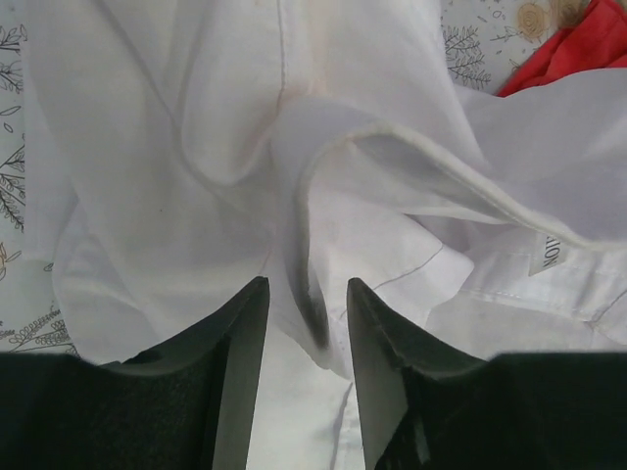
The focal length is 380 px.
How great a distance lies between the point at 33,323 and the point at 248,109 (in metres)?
0.158

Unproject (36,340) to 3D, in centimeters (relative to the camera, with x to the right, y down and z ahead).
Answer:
(-13.9, 5.0, 18.7)

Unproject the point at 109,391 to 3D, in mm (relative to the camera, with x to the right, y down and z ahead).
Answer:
(-22, 16, 40)

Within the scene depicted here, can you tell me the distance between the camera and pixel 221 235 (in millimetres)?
155

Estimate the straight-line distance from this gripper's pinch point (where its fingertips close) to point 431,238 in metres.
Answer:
0.057

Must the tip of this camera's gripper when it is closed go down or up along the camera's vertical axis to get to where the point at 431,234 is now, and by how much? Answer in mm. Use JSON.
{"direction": "up", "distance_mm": 21}

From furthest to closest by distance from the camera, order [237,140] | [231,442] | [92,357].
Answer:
[92,357]
[237,140]
[231,442]

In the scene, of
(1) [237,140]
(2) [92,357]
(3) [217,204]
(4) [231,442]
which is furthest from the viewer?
(2) [92,357]

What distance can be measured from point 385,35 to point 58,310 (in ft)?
0.640

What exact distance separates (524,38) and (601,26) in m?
0.054

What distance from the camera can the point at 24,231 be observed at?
7.26 inches

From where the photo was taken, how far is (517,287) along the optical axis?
166mm

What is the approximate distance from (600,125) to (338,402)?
0.163 meters

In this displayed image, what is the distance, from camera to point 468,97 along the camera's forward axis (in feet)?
0.591

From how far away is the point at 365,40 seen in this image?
0.119 metres

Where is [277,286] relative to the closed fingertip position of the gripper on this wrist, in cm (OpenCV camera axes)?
(-1.2, 0.0, 0.8)

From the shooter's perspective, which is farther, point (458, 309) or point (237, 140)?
point (458, 309)

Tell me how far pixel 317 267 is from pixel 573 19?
32.2cm

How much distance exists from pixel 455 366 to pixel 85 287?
0.166 m

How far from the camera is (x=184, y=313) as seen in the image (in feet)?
0.521

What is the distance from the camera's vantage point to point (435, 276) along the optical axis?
6.41 inches

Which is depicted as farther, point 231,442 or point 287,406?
point 287,406

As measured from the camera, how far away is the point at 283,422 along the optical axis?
18.0 centimetres

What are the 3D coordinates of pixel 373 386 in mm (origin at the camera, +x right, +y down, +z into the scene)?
(13, 33, 86)

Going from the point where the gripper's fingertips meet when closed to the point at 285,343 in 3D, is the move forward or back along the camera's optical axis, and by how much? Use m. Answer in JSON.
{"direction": "forward", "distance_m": 0.022}

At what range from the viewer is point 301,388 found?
180 millimetres

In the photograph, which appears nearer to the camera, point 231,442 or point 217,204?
point 231,442
